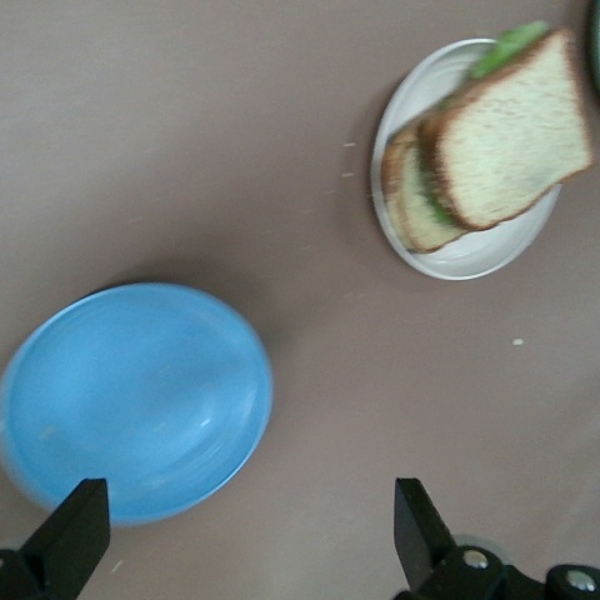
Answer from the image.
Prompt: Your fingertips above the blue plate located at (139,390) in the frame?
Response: No.

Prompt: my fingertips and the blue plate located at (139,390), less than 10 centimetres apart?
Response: No.

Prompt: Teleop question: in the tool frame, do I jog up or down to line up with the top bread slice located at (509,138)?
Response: Up.

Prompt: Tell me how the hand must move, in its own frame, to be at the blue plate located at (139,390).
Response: Left by 10.5 centimetres / down by 2.5 centimetres / forward by 21.8 centimetres.

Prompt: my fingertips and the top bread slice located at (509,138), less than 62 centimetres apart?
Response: Yes.

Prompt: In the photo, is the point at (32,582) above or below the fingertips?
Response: Below.

